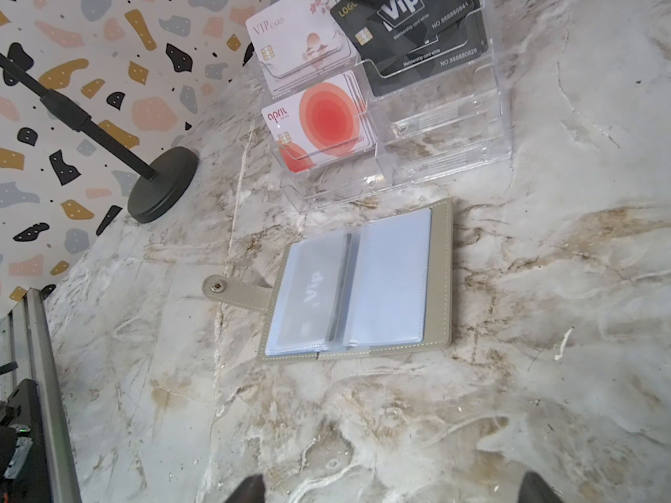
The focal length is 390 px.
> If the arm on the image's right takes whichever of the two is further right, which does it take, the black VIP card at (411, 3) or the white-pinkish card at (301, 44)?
the black VIP card
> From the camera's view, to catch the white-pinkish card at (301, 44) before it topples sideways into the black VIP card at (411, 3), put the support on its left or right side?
right
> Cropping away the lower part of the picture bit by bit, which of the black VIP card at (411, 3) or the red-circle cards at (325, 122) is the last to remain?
the black VIP card
